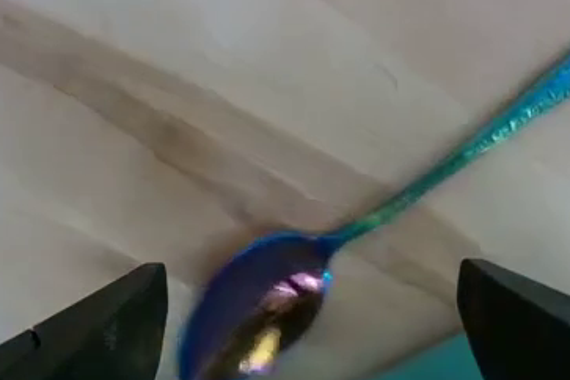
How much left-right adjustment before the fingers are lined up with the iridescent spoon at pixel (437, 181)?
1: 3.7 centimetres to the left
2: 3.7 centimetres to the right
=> 2: 3.7 centimetres to the right
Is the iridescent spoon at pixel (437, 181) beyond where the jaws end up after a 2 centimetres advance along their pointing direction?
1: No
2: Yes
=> 2: Yes
